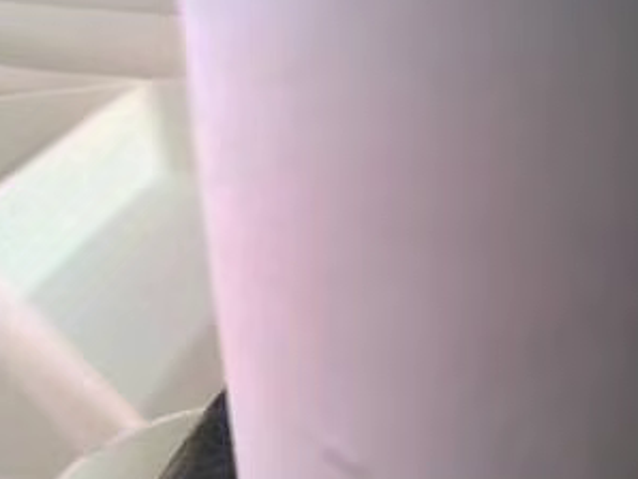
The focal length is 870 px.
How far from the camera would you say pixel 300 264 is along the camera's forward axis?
0.177 feet

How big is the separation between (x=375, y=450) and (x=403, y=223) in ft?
0.052

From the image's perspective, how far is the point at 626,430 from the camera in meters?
0.049

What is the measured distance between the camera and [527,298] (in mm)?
48

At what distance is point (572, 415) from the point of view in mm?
50

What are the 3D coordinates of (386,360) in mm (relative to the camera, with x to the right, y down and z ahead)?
(4, 7, 52)

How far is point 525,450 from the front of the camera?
51 millimetres

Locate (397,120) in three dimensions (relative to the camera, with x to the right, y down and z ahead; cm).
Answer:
(0.4, -0.6, 4.7)

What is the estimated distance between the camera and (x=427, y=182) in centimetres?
4.7

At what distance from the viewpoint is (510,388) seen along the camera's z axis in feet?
0.164

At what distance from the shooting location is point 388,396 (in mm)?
53

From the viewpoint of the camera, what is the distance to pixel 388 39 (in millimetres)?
46

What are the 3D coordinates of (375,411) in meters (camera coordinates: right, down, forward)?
(0.004, 0.011, 0.054)
